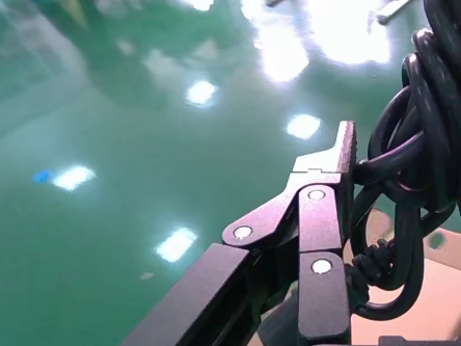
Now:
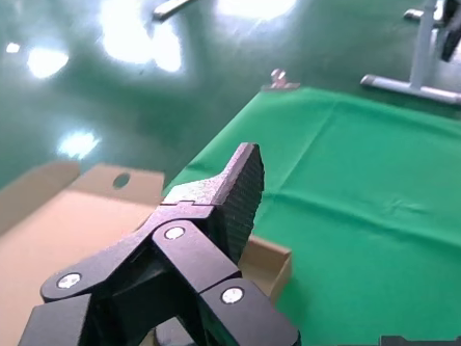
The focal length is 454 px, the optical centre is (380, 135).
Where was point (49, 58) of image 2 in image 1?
[298, 66]
